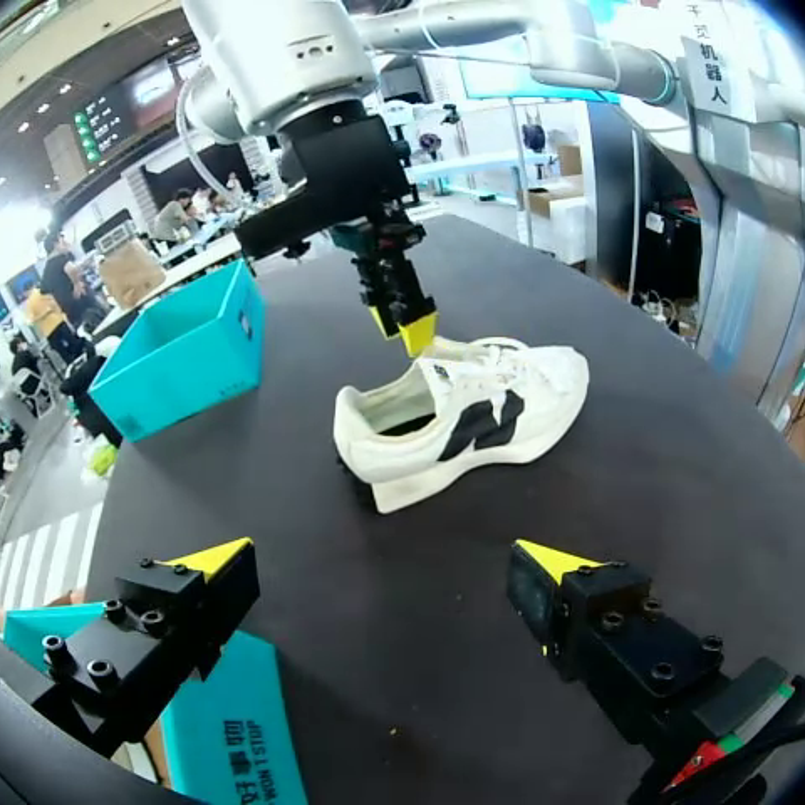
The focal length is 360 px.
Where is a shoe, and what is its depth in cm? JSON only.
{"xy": [492, 401], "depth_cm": 30.6}
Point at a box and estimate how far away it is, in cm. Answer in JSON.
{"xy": [129, 272], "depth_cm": 166.2}
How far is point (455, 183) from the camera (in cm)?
443.5
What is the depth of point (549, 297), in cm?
55.4
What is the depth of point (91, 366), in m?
1.128
